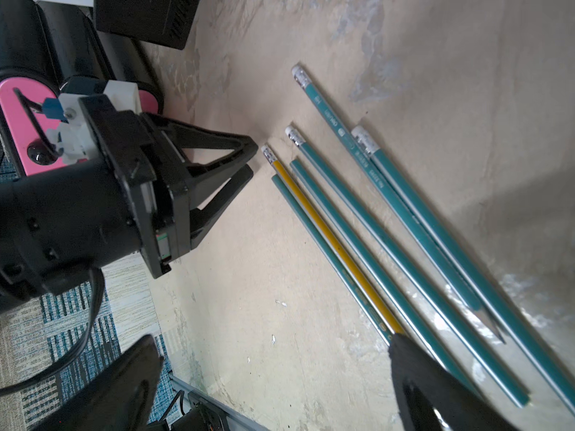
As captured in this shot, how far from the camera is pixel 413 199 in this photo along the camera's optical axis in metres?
0.13

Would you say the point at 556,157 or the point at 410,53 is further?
the point at 410,53

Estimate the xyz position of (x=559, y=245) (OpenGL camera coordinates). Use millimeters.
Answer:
(107, -11, -103)

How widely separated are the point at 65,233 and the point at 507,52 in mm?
221

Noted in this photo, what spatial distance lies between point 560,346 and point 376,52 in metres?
0.15

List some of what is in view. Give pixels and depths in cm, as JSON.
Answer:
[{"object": "yellow pencil", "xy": [336, 247], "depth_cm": 17.4}]

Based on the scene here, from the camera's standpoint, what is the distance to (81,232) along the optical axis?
129mm

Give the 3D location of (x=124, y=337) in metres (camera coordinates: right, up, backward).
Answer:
(-0.487, -0.340, -0.697)

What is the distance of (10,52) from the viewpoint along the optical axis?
0.26 meters

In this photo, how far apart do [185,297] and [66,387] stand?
18.77 inches

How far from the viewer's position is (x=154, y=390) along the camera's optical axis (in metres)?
0.09

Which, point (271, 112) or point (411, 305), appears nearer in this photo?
point (411, 305)

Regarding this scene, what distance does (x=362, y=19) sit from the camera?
0.451 feet

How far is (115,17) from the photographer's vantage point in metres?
0.23

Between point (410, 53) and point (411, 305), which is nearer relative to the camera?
point (410, 53)

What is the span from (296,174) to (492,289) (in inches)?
5.05

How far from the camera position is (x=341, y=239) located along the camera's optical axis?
0.17 m

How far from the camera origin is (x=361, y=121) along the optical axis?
0.489ft
